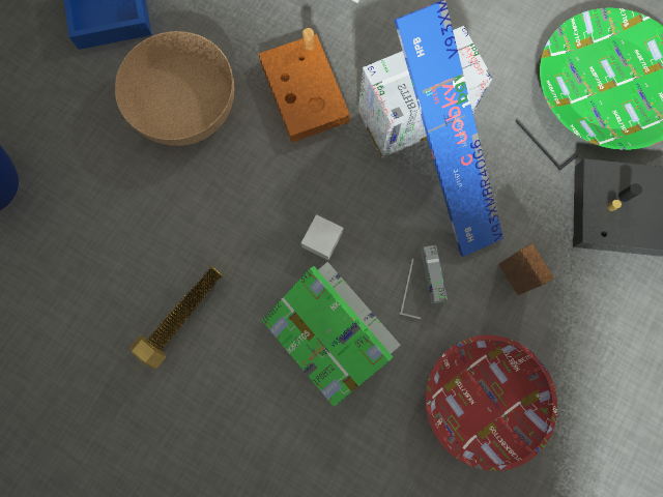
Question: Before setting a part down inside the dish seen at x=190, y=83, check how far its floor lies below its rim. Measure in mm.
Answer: 34

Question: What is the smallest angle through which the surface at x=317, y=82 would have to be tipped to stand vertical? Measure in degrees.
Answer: 90

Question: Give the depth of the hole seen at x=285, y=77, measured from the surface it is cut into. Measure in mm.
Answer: 5

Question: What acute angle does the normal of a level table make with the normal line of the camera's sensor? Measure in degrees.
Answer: 12

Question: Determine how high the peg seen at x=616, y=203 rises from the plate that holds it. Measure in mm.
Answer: 12

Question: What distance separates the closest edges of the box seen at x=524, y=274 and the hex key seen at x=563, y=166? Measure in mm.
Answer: 117

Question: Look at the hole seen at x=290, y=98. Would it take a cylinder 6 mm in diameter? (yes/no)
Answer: yes

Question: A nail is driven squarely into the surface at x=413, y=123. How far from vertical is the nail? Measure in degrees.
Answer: 90

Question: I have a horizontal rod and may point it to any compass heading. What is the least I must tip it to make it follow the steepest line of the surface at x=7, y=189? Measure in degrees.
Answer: 77

